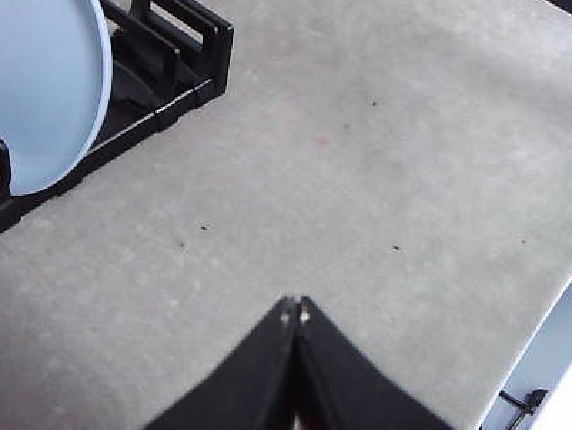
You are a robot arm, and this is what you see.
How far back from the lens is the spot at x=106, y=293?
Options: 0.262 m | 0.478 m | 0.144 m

0.478 m

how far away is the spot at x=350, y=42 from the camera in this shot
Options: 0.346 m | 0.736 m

0.736 m

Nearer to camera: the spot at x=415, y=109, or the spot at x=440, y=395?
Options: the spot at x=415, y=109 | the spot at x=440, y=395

the spot at x=440, y=395

